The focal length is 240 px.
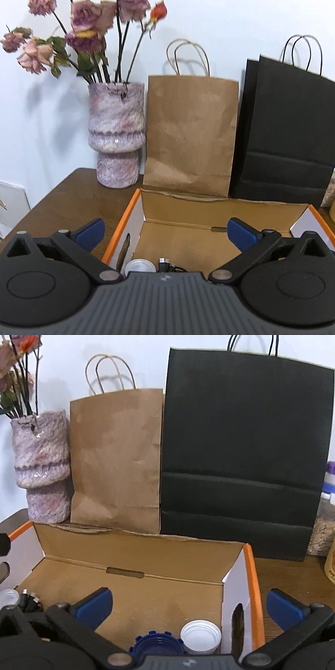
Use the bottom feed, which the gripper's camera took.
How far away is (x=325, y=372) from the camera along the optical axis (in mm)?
250

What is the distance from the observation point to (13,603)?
0.237 metres

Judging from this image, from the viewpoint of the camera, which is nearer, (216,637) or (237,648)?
(237,648)

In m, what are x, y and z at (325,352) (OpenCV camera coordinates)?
(0.290, -0.309, 0.315)

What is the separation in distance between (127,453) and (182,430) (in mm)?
120

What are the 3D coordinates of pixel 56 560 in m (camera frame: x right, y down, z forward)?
(-0.184, 0.088, 0.351)

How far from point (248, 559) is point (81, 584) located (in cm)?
22.5

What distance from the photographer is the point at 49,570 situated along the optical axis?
32.8 cm

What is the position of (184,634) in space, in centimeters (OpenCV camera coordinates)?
(1.5, 13.0, 20.8)

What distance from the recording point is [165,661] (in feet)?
0.165

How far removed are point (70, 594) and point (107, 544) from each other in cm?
8.8

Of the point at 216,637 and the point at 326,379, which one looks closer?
the point at 216,637

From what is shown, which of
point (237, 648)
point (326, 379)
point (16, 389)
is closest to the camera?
point (237, 648)

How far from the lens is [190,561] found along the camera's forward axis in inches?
11.79

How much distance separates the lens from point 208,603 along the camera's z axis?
271 millimetres

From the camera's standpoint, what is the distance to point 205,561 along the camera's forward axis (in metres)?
0.294

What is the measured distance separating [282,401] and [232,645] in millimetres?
314

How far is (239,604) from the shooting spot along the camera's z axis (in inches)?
8.40

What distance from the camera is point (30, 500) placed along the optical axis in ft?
1.489

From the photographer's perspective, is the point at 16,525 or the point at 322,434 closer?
the point at 322,434

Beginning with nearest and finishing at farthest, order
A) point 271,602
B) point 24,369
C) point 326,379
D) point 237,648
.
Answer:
point 271,602 → point 237,648 → point 326,379 → point 24,369

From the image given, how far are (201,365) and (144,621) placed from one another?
1.147 feet

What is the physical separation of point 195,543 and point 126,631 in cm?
13.5
